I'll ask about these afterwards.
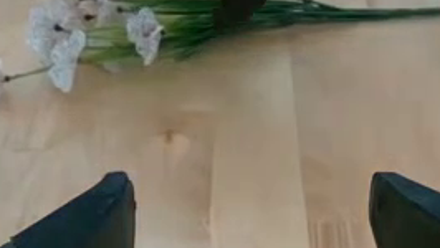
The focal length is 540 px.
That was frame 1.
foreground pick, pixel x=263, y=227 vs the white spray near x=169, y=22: pixel x=263, y=227
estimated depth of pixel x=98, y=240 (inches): 3.1
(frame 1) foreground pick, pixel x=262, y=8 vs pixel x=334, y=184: pixel x=334, y=184
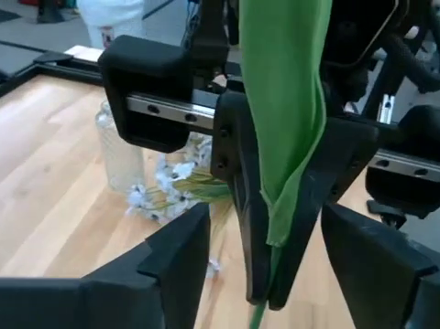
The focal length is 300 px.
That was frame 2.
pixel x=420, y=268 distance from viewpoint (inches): 2.3
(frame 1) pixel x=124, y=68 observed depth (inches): 13.7
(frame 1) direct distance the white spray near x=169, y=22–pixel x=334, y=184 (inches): 5.8
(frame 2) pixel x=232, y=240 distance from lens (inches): 15.6
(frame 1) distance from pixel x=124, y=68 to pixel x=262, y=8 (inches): 4.1
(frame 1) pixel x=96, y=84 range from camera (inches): 13.3
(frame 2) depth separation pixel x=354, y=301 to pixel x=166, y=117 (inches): 3.0
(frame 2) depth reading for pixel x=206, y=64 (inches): 23.0
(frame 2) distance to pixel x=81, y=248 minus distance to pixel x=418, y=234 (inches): -43.1
